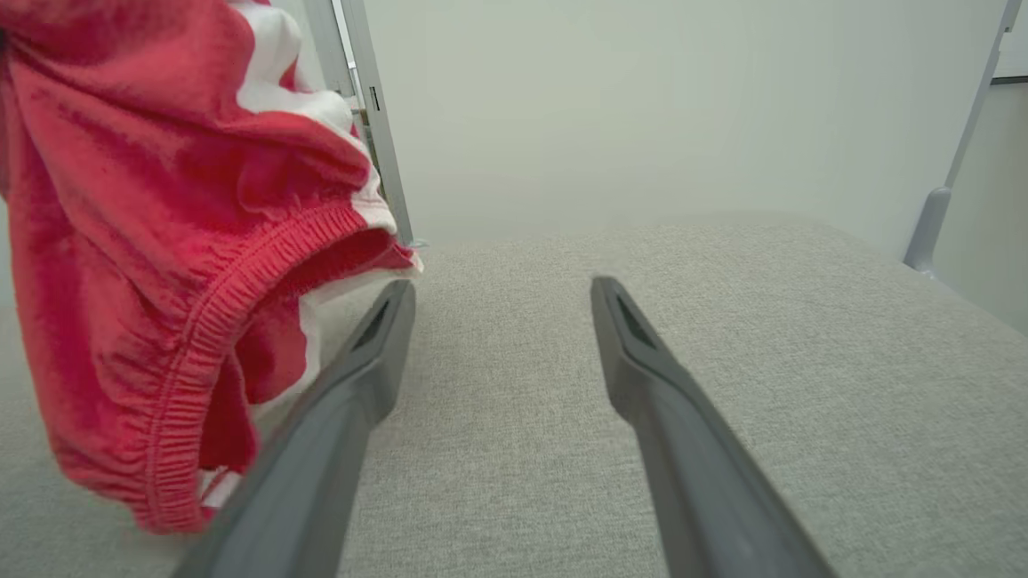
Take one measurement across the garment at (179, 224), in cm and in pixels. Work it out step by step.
Physical size ≈ 14.4 cm
Edge pixels: (13, 276), (371, 165)
Size in pixels = √((371 − 13)² + (276 − 165)²) = 375 px
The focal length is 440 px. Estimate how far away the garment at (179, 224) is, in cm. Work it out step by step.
Depth = focal length × physical size ÷ size in pixels = 440 × 14.4 ÷ 375 = 16.9 cm
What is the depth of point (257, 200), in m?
0.17
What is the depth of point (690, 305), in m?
0.32
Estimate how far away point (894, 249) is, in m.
0.81
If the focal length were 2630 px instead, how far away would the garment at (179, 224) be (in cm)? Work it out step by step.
Depth = focal length × physical size ÷ size in pixels = 2630 × 14.4 ÷ 375 = 101.0 cm
